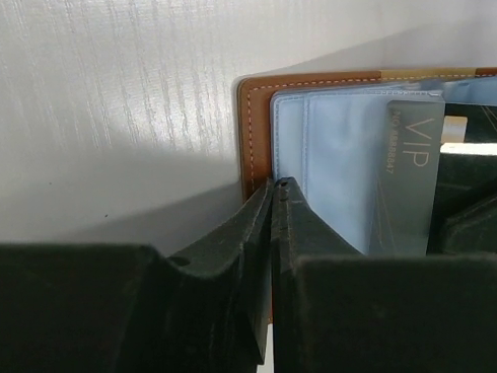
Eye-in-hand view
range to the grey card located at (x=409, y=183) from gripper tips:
5.4 cm
